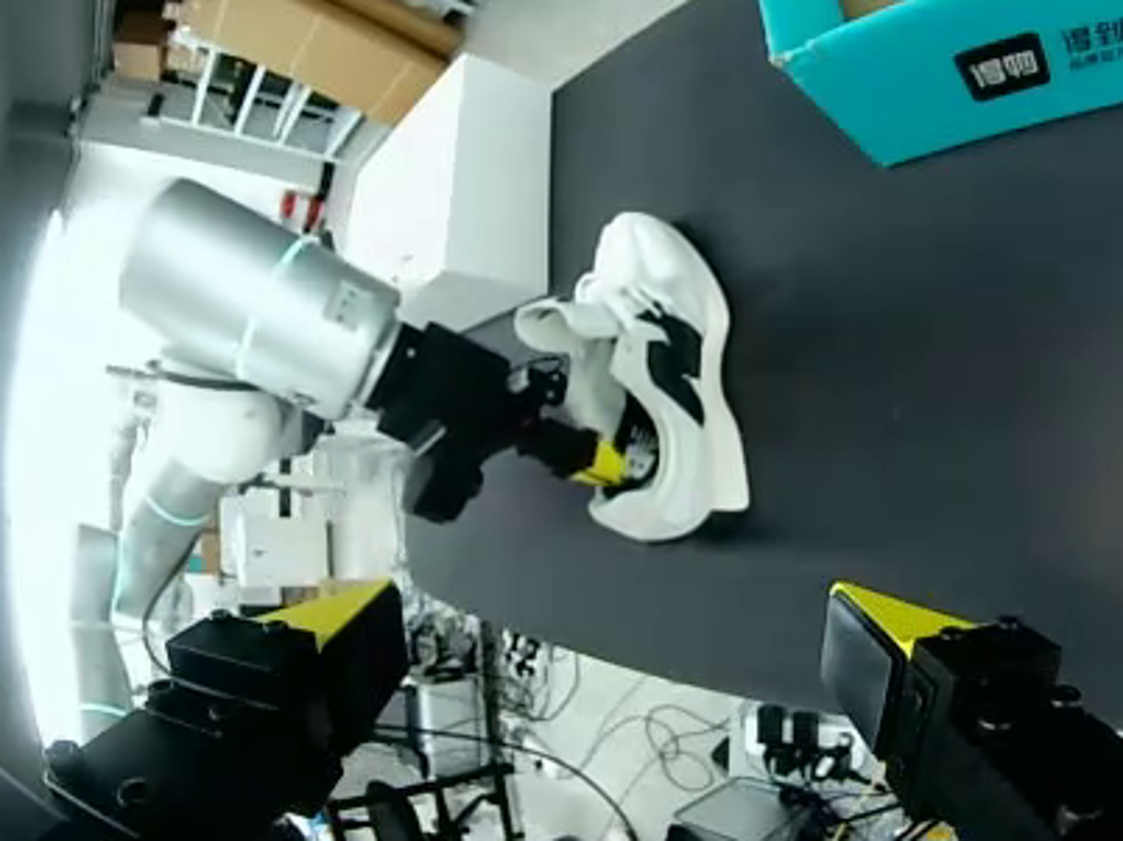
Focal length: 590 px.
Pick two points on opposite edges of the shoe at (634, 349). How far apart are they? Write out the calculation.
Actual size ≈ 25.2 cm
Endpoints: (596, 255), (704, 521)
Size in pixels = √((704 - 596)² + (521 - 255)²) = 287 px
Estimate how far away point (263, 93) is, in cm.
417.7
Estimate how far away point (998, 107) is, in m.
0.297
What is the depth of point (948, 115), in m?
0.319
